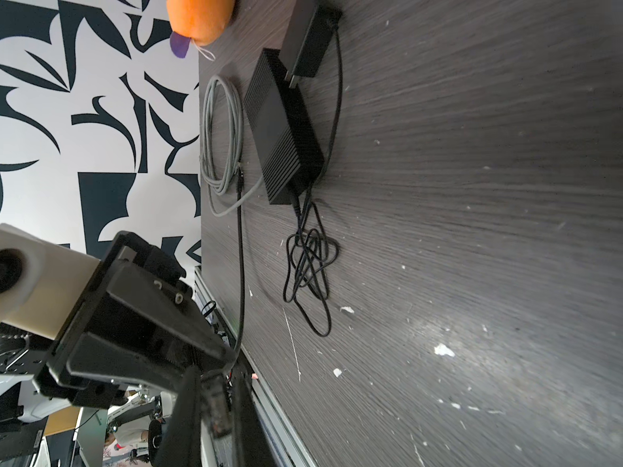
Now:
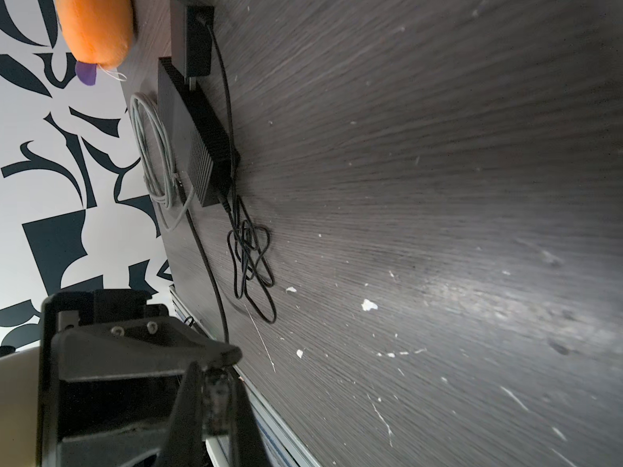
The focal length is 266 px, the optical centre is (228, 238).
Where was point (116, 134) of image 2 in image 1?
[180, 109]
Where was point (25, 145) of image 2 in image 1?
[97, 99]
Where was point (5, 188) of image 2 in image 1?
[70, 135]
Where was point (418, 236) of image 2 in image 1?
[534, 300]
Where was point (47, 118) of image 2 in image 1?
[122, 77]
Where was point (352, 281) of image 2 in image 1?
[430, 322]
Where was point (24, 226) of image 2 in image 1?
[79, 174]
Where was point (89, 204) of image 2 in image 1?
[141, 169]
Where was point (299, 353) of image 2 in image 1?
[337, 371]
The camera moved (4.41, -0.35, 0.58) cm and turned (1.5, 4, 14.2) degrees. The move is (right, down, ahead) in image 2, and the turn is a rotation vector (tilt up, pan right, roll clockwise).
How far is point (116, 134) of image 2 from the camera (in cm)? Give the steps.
Same point in image 1: (180, 109)
Lens distortion: small, but non-square pixels can throw off triangulation
Depth ≈ 67.9 cm
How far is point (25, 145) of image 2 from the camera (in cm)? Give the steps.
Same point in image 1: (97, 99)
Lens distortion: small, but non-square pixels can throw off triangulation
Depth ≈ 60.1 cm
